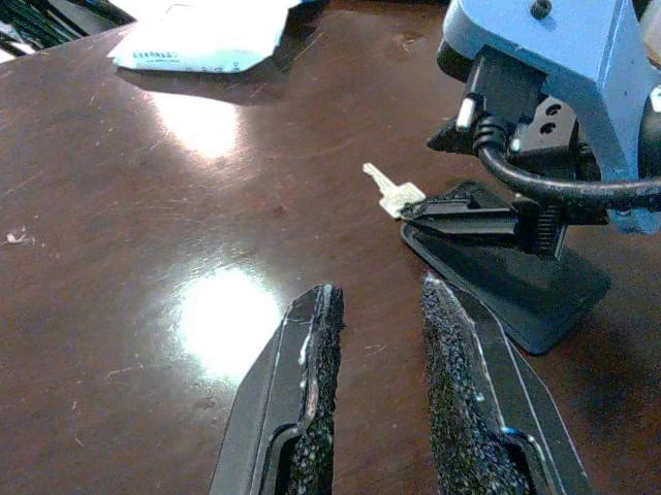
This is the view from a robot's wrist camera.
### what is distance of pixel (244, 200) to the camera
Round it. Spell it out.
Twenty-nine centimetres.

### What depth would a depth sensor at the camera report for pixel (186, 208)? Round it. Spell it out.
Twenty-nine centimetres.

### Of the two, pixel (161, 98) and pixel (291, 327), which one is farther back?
Pixel (161, 98).

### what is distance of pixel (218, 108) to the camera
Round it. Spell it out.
Thirty-five centimetres.

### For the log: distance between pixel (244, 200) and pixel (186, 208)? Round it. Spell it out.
Four centimetres.

